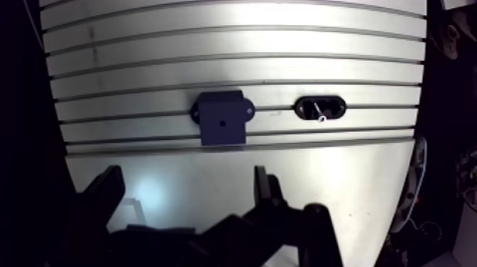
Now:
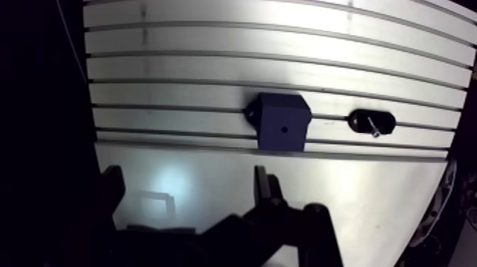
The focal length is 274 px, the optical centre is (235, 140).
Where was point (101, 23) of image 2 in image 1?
[59, 47]
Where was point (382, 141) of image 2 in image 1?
[335, 126]
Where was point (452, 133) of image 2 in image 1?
[415, 110]
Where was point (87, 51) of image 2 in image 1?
[50, 74]
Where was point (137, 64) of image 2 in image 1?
[92, 81]
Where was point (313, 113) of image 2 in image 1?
[256, 106]
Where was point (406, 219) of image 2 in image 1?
[380, 204]
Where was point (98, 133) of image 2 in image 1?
[67, 147]
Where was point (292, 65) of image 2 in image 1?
[229, 63]
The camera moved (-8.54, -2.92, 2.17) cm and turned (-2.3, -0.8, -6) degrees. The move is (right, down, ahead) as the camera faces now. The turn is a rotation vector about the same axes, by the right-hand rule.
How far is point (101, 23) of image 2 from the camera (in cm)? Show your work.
In image 1: (59, 47)
Lens distortion: too large to triangulate
Depth by eye ≈ 40.8 cm
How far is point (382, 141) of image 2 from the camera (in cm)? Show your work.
In image 1: (335, 126)
Lens distortion: too large to triangulate
Depth by eye ≈ 49.8 cm
